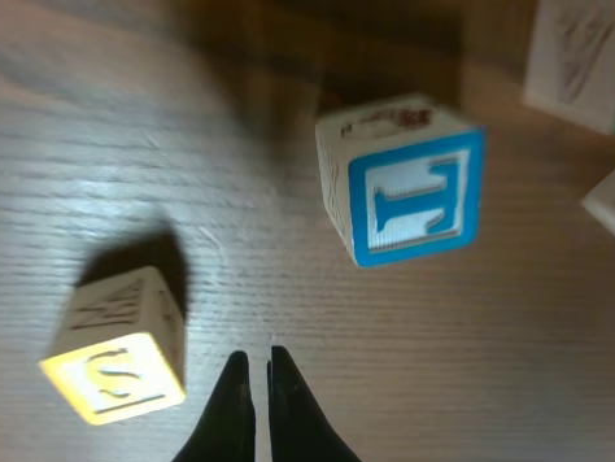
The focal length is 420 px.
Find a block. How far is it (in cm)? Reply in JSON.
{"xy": [398, 147], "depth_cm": 9.0}
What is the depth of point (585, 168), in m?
0.131
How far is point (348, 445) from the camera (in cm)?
19.4
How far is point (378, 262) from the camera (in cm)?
10.4
